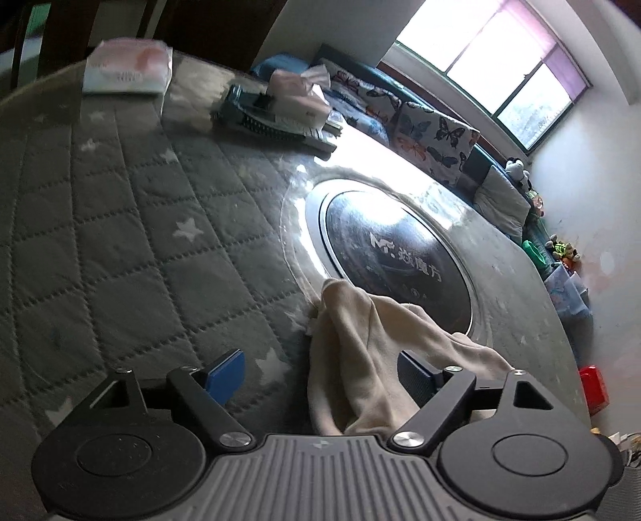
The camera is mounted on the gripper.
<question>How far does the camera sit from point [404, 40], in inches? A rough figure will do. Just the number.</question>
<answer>77</answer>
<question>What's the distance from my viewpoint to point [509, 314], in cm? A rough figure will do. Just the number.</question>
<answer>43</answer>
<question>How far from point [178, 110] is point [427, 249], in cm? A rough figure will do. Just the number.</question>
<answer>38</answer>
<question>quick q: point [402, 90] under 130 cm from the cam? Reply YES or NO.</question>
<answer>NO.</answer>
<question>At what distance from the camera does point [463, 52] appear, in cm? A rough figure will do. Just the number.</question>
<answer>195</answer>
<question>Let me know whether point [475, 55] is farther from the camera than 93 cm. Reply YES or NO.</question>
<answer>YES.</answer>
